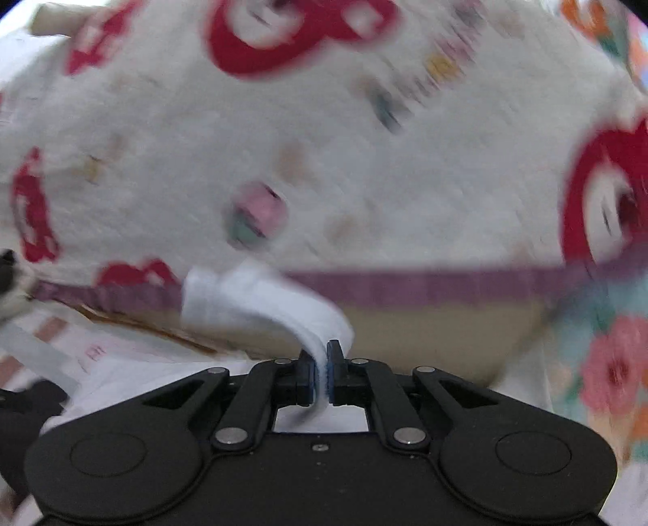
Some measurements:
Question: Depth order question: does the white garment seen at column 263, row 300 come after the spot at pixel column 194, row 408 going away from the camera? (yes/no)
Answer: Yes

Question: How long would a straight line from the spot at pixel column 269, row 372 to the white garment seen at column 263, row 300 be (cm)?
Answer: About 7.2cm

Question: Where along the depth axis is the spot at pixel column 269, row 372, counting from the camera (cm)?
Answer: About 9.1cm

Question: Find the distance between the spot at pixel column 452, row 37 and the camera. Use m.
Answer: About 0.219m

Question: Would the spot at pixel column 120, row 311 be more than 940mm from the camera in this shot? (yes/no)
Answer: No

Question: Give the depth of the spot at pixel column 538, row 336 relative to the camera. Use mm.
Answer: About 344mm

